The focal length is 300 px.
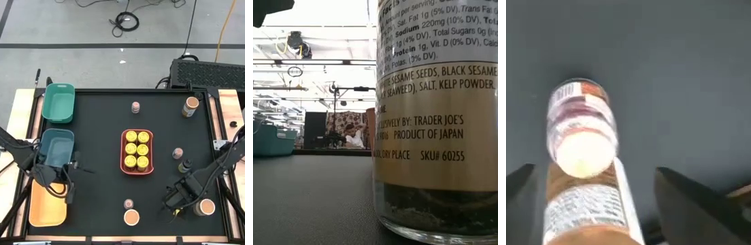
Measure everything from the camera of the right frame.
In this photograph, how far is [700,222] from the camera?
81 millimetres

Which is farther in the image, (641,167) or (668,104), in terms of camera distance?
(641,167)

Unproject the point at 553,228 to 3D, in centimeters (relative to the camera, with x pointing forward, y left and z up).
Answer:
(15.4, 4.0, -5.7)

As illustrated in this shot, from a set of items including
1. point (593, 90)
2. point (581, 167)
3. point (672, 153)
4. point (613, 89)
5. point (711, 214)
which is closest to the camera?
point (711, 214)

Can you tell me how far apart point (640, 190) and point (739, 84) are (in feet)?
0.371

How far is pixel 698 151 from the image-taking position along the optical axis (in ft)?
0.808

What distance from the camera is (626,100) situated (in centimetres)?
21.1

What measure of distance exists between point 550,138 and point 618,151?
8.2 centimetres

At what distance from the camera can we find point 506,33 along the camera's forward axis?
17.0 centimetres

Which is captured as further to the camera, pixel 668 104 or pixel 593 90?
pixel 668 104

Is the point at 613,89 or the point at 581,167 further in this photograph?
the point at 613,89

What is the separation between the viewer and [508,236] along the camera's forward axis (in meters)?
0.068

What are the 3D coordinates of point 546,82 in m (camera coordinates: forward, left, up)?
(0.192, 0.055, 0.027)

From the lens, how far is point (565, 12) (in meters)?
0.172

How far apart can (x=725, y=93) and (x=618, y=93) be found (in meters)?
0.076

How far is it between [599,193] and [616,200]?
10mm

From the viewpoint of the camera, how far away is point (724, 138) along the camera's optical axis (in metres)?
0.244

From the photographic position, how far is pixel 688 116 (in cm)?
22.7

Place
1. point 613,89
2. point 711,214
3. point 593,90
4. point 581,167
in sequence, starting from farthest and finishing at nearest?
1. point 613,89
2. point 593,90
3. point 581,167
4. point 711,214

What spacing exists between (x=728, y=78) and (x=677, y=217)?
14.7 cm

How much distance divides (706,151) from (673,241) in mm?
159

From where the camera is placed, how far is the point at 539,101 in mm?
197

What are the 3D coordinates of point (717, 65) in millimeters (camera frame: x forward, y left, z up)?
(210, -58, 38)
